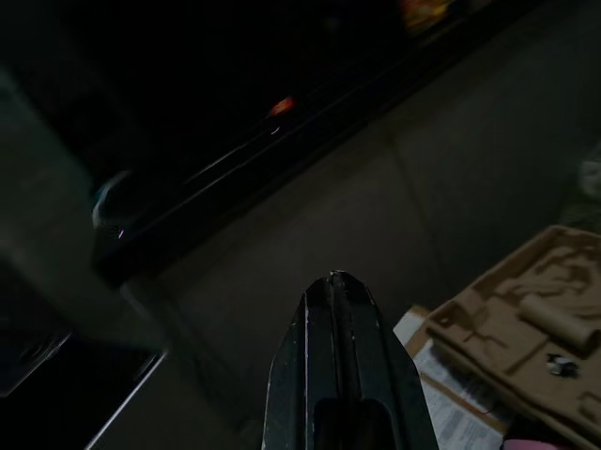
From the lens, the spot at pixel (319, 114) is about 50.4 centimetres away.
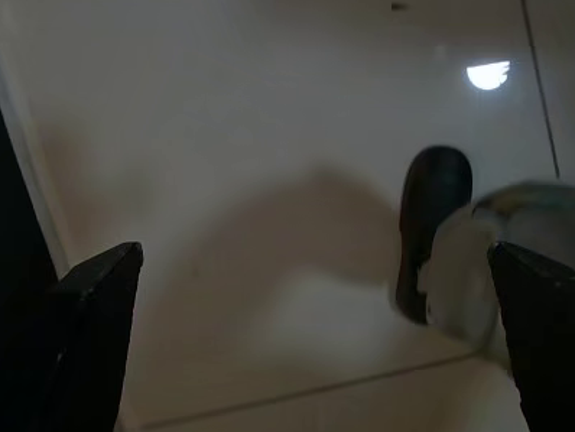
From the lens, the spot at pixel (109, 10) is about 62.1 centimetres away.
